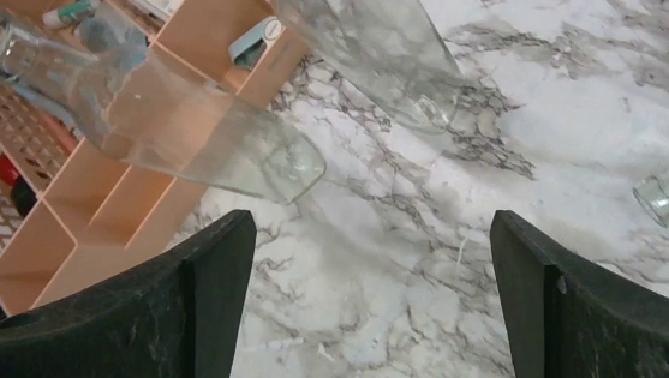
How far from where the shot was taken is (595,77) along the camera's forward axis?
35.8 cm

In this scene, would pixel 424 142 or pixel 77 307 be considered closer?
pixel 77 307

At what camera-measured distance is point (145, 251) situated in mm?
488

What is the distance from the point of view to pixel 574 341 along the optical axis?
0.081 metres

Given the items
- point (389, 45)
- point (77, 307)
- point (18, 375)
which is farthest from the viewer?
point (389, 45)

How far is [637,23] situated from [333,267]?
29.7 centimetres

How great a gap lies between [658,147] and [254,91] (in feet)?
1.055

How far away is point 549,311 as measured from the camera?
9.3cm

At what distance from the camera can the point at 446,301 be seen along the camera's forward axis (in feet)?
1.252

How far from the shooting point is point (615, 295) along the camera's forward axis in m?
0.081

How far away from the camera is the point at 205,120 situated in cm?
31.9

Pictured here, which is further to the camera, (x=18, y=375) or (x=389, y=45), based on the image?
(x=389, y=45)

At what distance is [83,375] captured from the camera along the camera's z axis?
0.236 feet

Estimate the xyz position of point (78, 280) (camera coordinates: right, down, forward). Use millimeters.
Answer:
(-204, 73, 449)

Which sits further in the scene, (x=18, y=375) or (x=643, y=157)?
(x=643, y=157)

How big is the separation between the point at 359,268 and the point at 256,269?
9.5 centimetres

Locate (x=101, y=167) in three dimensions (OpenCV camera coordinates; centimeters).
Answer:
(-19.8, -1.9, 46.9)

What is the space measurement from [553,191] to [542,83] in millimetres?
83

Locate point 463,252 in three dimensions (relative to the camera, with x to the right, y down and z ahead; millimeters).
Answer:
(96, 47, 382)

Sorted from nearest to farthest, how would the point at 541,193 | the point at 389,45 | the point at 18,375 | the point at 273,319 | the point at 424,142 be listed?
the point at 18,375 → the point at 389,45 → the point at 541,193 → the point at 424,142 → the point at 273,319

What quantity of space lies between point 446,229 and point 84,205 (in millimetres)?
311

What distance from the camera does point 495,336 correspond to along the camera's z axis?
36.2 cm

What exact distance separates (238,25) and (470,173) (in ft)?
0.823
